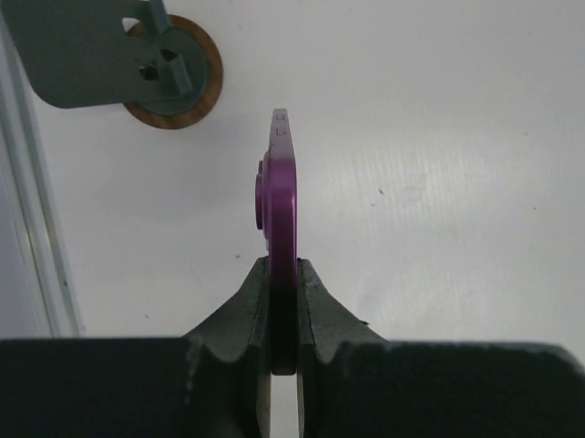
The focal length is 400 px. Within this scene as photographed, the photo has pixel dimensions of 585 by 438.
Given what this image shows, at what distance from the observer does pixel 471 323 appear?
14.64 inches

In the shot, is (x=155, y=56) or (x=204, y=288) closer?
(x=155, y=56)

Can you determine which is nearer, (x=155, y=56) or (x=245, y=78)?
(x=155, y=56)

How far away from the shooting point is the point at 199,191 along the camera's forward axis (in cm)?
35.8

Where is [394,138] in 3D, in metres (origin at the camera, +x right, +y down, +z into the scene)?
(0.089, -0.070, 0.350)

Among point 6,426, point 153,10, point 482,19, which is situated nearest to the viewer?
point 6,426

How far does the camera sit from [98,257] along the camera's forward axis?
1.206 ft

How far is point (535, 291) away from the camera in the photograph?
36.7 cm

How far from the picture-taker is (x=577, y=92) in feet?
1.126

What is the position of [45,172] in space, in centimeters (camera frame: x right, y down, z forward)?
(-22.4, -4.2, 36.0)

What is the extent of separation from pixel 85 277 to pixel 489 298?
375mm

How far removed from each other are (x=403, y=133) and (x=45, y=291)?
35.8cm

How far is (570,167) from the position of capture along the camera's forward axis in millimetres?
352

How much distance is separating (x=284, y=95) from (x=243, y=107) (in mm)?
37

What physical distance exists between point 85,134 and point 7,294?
0.172 meters

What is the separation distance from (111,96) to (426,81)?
25.0 cm

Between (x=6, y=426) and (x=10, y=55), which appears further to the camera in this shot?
(x=10, y=55)

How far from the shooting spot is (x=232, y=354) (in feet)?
0.218

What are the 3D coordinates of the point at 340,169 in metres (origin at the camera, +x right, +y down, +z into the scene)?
(0.042, -0.043, 0.354)

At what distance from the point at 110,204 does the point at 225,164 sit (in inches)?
4.40

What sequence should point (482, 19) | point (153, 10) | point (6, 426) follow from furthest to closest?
point (482, 19) > point (153, 10) > point (6, 426)

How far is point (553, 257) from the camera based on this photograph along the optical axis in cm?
36.3

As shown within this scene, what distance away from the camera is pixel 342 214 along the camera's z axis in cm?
35.9
